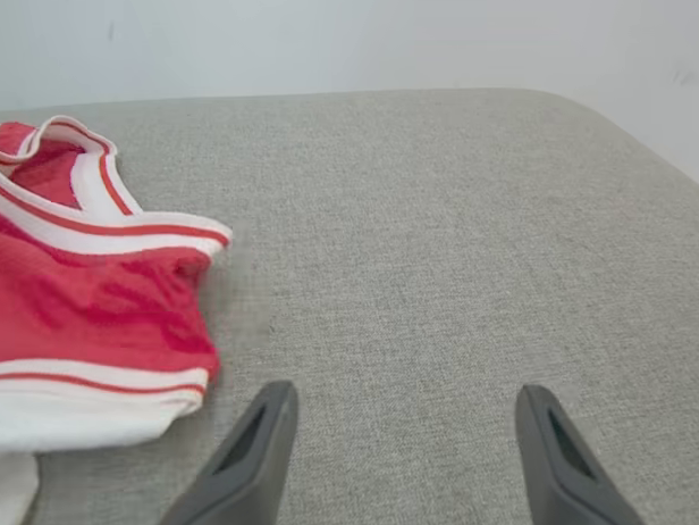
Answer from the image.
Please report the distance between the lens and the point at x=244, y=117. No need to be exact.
39cm
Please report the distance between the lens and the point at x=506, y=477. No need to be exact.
17cm
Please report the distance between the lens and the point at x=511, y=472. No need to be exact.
17cm
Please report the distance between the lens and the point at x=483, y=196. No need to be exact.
30cm
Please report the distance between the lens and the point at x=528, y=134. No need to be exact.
38cm
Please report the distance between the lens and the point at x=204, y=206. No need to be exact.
28cm
